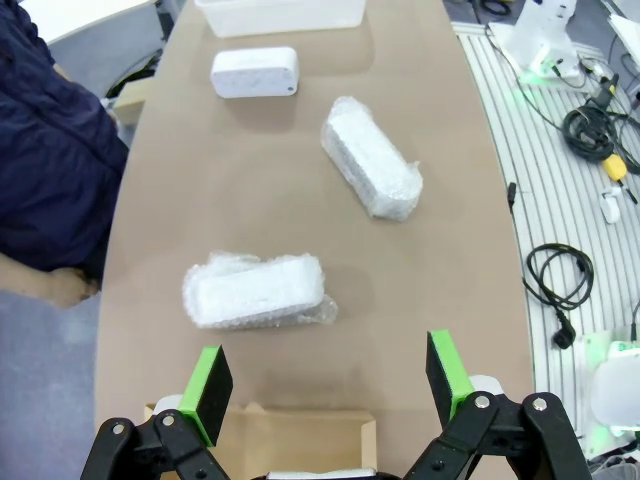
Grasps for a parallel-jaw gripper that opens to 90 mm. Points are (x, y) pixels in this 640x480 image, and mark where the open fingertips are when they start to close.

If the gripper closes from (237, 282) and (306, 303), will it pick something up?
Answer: No

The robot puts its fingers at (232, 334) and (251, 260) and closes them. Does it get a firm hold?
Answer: Yes

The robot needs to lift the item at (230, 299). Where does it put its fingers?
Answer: [[254, 332], [257, 258]]

